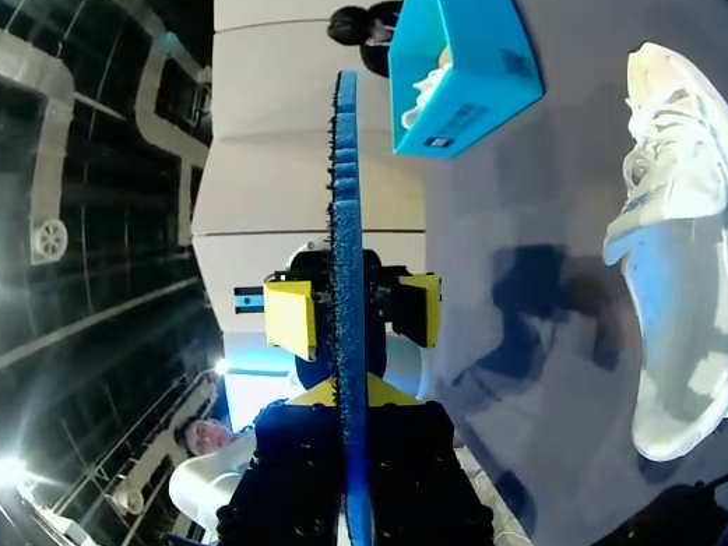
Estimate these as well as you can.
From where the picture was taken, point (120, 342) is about 318 cm away.
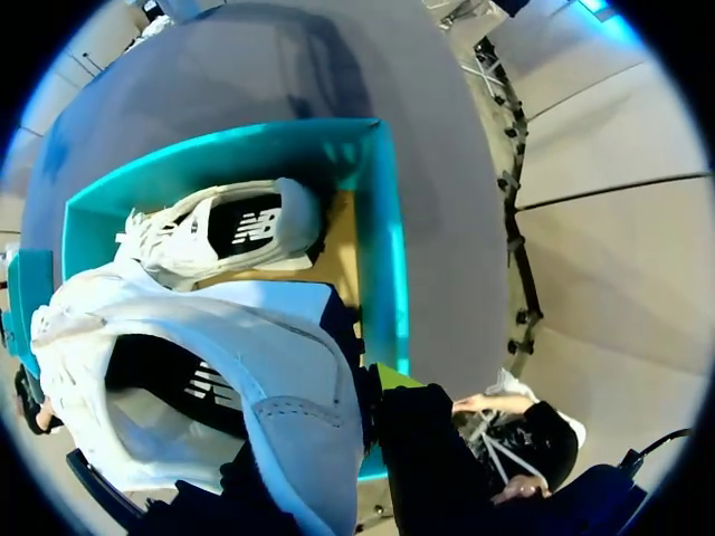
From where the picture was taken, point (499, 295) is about 32 cm away.
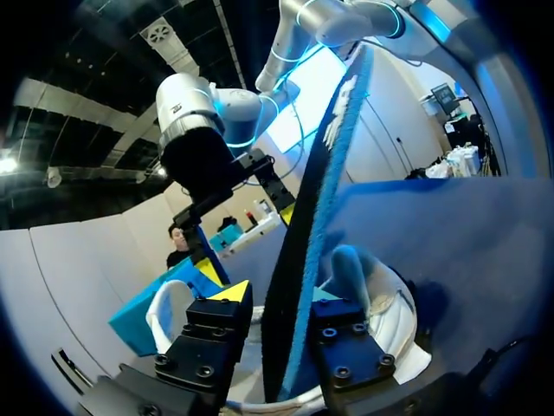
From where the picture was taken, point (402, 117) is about 173 cm away.
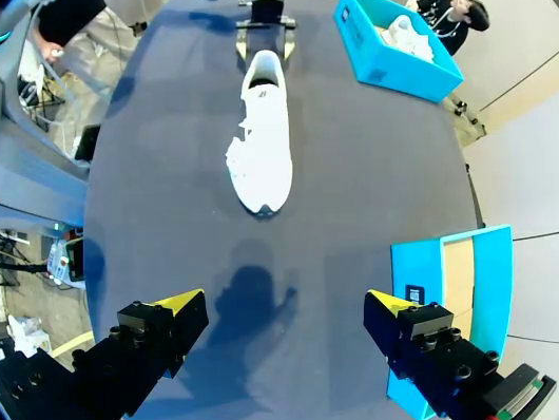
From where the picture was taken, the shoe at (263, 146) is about 33 cm away.
